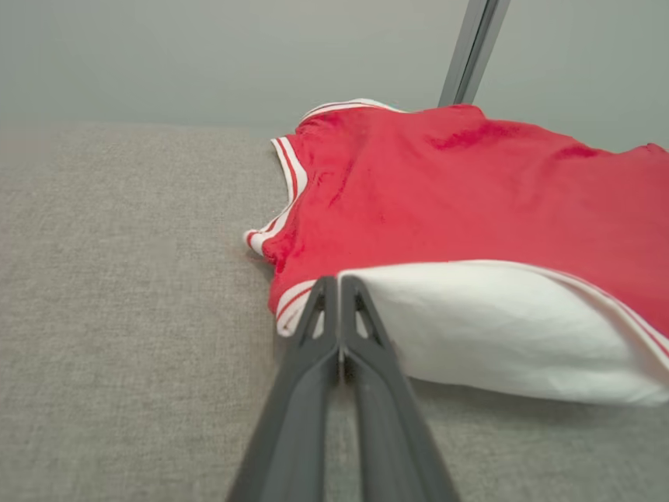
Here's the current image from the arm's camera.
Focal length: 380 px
(1) Estimate the distance between the camera and the surface at (158,343).
Solution: That's 6.4 inches.
(2) Say the depth of the surface at (215,447).
Solution: Approximately 5.3 inches.
(3) What depth does the camera see the surface at (440,72) at?
Solution: Roughly 24.4 inches from the viewpoint.
